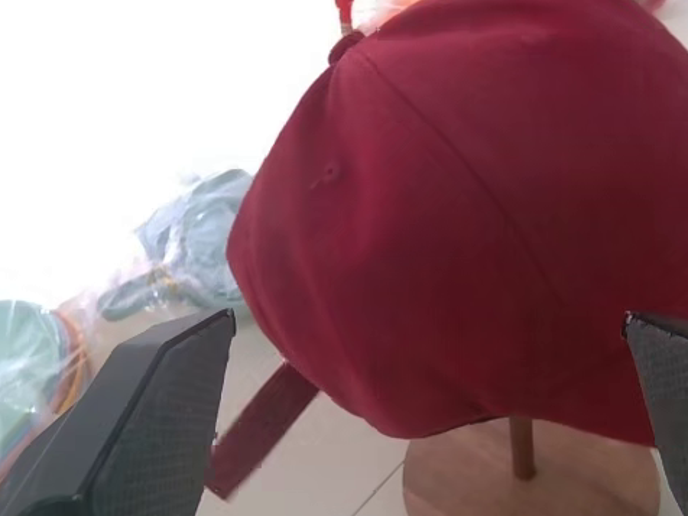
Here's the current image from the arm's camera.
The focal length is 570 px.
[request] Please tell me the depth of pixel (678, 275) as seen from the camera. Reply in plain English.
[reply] About 12.0 cm.
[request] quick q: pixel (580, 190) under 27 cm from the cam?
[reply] Yes
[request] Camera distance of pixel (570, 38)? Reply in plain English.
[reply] The camera is 13.3 cm from pixel (570, 38).
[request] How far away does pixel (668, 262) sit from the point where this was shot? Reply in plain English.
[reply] It's about 12.0 cm away.
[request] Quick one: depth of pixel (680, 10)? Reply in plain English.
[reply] Roughly 70.8 cm from the viewpoint.
